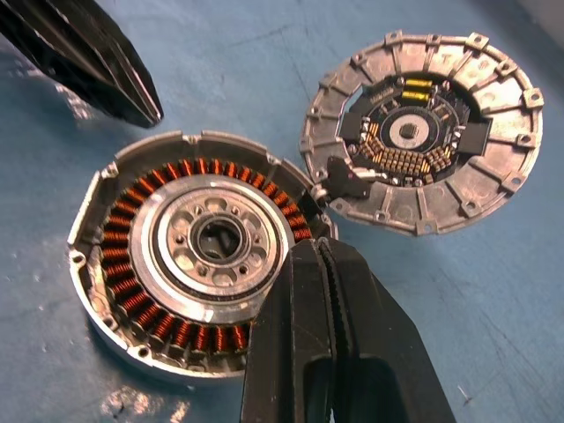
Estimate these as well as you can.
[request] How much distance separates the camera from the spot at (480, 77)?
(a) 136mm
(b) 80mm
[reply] a
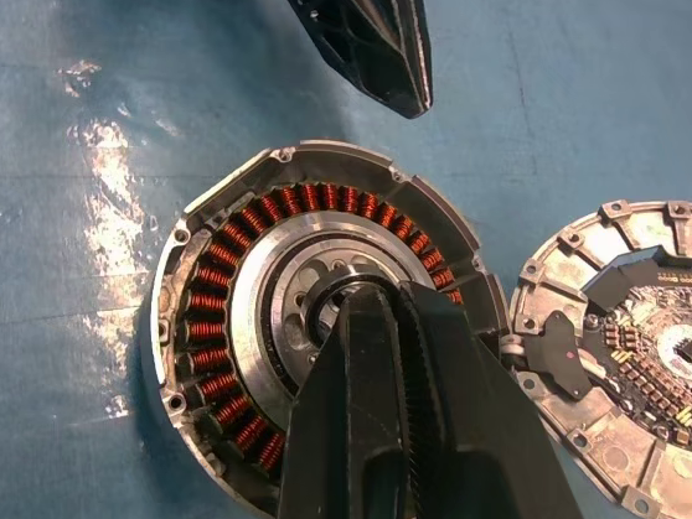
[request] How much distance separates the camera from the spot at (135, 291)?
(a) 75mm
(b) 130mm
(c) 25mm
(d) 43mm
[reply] b
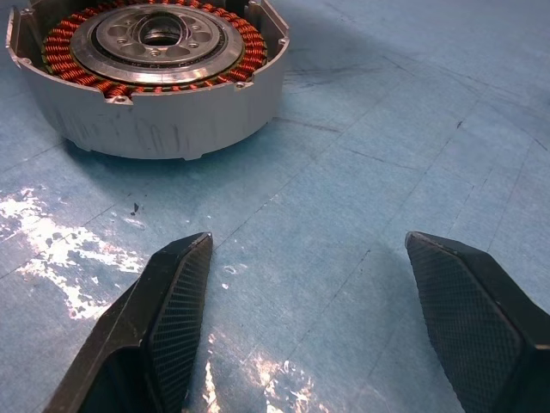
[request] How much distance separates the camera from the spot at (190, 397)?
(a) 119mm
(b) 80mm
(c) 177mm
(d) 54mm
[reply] b
